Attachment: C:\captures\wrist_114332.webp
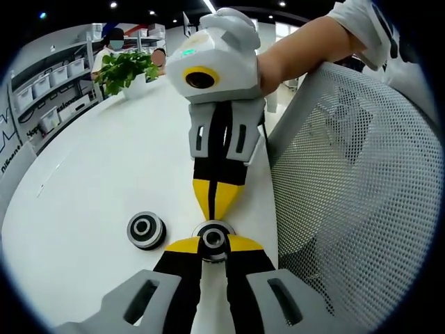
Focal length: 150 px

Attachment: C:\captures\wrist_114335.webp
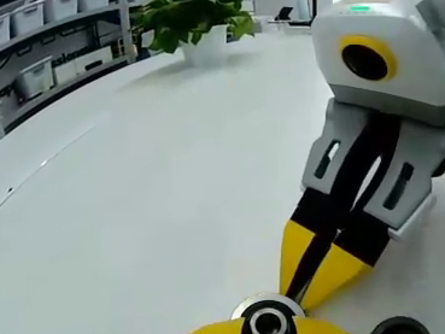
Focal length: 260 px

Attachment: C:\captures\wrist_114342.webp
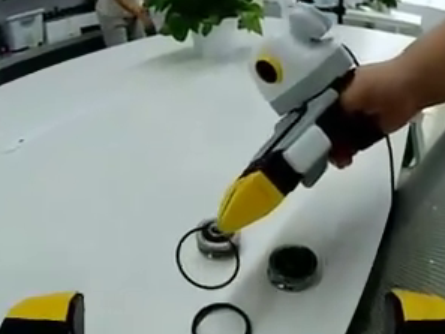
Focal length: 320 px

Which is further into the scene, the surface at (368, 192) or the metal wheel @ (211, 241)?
surface at (368, 192)

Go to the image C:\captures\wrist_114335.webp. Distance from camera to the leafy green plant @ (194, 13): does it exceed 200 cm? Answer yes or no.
no

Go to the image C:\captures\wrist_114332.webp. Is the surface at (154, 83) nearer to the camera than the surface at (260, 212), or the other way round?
surface at (260, 212)

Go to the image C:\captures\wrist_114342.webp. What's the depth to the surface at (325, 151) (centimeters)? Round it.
22

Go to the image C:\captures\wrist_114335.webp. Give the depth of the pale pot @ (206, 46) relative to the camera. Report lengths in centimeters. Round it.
74

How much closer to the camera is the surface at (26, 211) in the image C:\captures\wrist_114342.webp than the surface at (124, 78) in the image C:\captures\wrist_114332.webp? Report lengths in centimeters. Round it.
17

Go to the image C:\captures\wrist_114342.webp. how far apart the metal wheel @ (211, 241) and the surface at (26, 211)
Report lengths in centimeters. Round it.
26

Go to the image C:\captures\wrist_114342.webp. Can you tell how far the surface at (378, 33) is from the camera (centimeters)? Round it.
147

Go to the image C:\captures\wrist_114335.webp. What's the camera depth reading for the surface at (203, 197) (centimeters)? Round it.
24

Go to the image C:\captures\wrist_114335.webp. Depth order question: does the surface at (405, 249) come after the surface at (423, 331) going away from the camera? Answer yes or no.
yes

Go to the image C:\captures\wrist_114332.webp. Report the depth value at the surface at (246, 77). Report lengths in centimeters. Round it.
10

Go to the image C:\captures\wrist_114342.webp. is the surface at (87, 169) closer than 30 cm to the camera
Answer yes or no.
no

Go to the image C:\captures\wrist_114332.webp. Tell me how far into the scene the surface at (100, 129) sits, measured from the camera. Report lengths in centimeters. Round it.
39

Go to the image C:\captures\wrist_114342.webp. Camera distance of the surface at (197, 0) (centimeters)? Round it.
84

